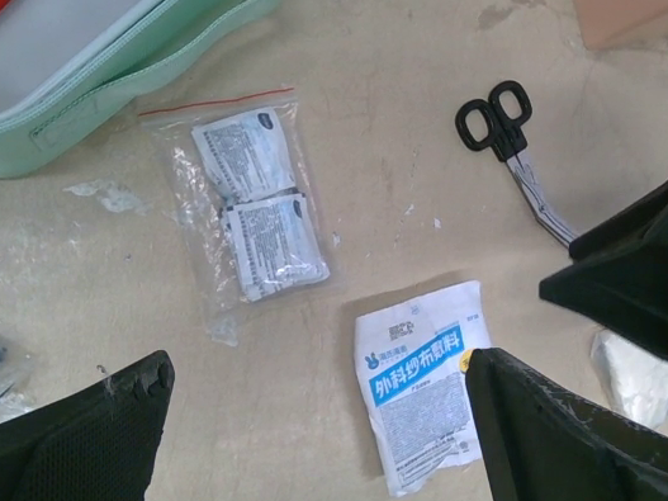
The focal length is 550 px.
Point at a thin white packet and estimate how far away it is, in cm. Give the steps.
Pixel: (420, 336)
Edge pixels: (410, 301), (456, 466)
Size in pixels = sqrt((456 - 410)^2 + (466 - 301)^2) = 171 px
Real size: about 10.9 cm
Depth = focal length * real size / size in pixels = 550 * 10.9 / 171 = 35.1 cm
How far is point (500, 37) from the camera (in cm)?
37.9
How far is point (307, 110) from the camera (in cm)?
32.8
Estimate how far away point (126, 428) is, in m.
0.118
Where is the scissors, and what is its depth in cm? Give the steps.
Pixel: (506, 140)
Edge pixels: (486, 101), (553, 235)
Size in pixels = sqrt((553 - 486)^2 + (235 - 101)^2) = 150 px
Real size: about 10.6 cm
Depth = focal length * real size / size in pixels = 550 * 10.6 / 150 = 38.9 cm
